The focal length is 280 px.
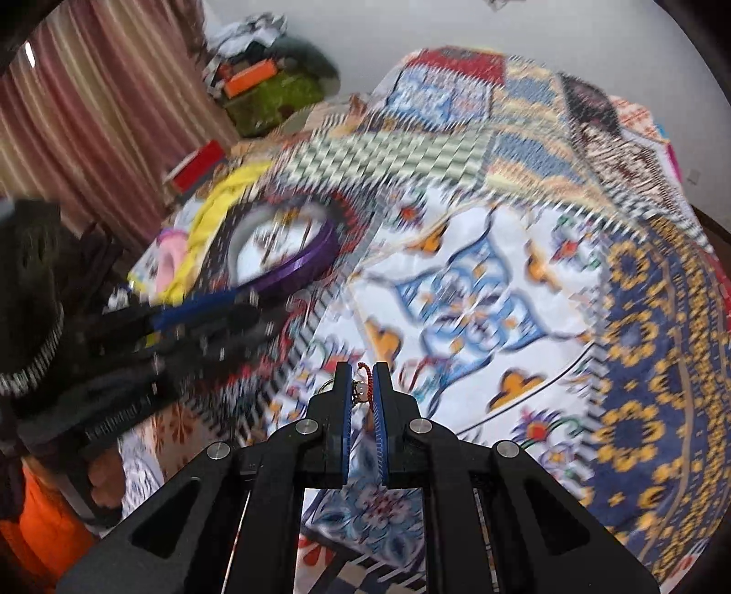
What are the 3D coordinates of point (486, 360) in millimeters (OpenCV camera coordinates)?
(82, 37, 162)

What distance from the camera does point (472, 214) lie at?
19.8cm

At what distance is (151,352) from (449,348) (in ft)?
0.547

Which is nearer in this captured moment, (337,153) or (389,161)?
(389,161)

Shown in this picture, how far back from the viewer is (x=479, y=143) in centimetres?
25.2

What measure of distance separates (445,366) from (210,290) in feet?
0.878

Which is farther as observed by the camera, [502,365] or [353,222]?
[353,222]

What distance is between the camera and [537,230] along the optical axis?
0.178 m

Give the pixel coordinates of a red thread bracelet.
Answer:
[364,386]

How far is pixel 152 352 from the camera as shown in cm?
9.8

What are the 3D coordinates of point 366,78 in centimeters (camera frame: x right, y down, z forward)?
(5.8, -130.3, 126.5)

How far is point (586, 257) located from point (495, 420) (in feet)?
0.460

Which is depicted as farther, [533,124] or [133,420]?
[533,124]

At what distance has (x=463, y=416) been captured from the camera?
0.483ft

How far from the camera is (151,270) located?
0.728 meters

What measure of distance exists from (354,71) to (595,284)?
1.734 m

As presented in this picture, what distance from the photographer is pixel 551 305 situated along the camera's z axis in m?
0.165

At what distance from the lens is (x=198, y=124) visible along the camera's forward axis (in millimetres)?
1289
